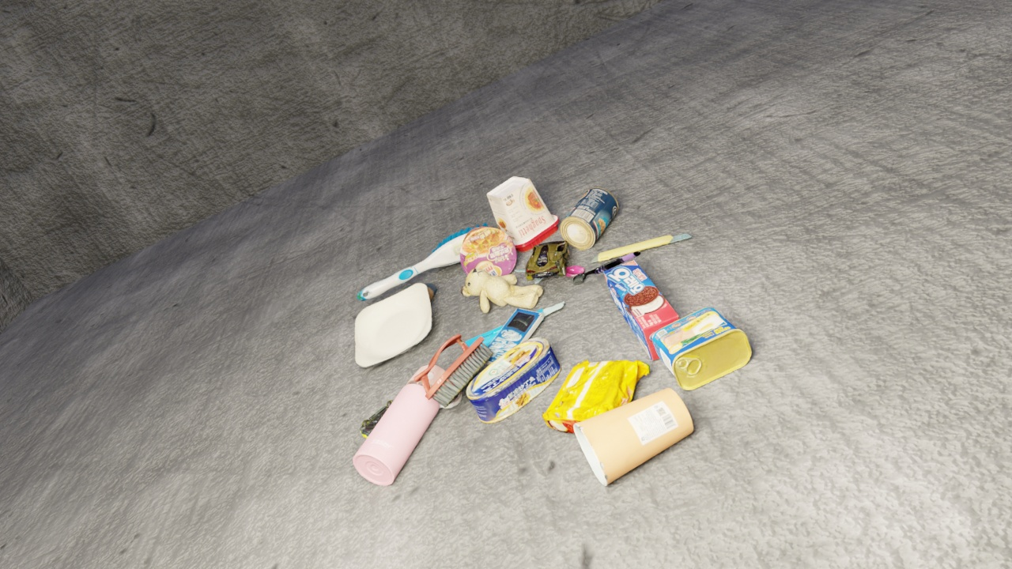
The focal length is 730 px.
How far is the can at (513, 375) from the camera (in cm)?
106.2
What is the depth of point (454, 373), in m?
1.053
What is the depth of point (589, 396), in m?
0.936
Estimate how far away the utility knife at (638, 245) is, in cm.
127.4
